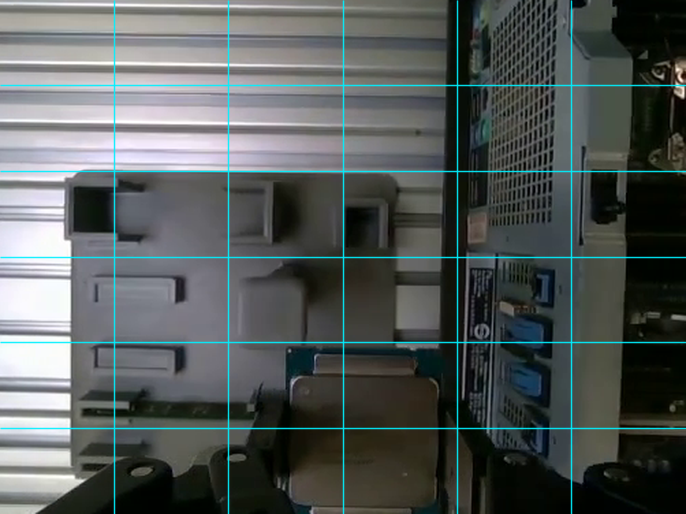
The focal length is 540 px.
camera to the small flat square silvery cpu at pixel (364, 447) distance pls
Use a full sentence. Seen from the camera, the small flat square silvery cpu at pixel (364, 447) lies at a depth of 156 millimetres.
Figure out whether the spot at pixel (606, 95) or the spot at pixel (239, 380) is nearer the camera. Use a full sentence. In the comparison between the spot at pixel (239, 380) and the spot at pixel (606, 95), the closer to the camera is the spot at pixel (606, 95).
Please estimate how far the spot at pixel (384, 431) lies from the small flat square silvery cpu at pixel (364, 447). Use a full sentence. The distance from the spot at pixel (384, 431) to the small flat square silvery cpu at pixel (364, 447) is 8 millimetres.
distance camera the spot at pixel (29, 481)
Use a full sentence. The spot at pixel (29, 481) has a depth from the camera of 366 millimetres.
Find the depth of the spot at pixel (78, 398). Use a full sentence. The image puts the spot at pixel (78, 398) at a depth of 357 millimetres.
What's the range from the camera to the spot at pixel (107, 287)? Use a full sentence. The spot at pixel (107, 287) lies at roughly 347 millimetres from the camera.
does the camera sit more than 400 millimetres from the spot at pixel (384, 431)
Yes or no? No.
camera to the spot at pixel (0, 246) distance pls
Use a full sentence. From where the picture was taken, the spot at pixel (0, 246) is about 360 millimetres away.
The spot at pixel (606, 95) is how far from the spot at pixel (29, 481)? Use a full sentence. The real-world distance between the spot at pixel (29, 481) and the spot at pixel (606, 95) is approximately 417 millimetres.
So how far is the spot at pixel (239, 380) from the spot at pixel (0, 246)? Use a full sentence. The distance from the spot at pixel (239, 380) to the spot at pixel (0, 246) is 189 millimetres.
